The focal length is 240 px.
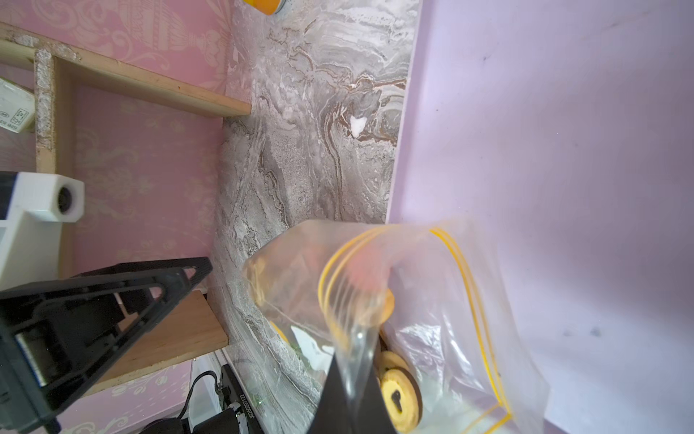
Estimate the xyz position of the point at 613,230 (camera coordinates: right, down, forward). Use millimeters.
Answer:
(119, 8, 109)

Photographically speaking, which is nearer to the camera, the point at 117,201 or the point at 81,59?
the point at 81,59

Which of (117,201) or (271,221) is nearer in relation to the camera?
(271,221)

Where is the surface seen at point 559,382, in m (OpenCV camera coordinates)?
(0.105, 0.079, 0.121)

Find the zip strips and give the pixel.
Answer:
[341,251]

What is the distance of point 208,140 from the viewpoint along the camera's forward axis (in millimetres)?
528

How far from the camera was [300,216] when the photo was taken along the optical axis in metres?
0.290

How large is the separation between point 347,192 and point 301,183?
0.255 feet

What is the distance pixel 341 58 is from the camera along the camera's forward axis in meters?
0.242

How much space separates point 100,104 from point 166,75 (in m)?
0.115

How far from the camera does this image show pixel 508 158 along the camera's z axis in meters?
0.138

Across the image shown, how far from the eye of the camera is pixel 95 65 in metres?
0.268

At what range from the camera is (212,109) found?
0.415m

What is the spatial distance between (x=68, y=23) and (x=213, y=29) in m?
0.211

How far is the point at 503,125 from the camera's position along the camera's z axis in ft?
0.458

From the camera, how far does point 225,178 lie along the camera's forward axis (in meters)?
0.468

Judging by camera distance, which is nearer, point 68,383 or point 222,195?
point 68,383

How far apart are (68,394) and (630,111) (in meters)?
0.302
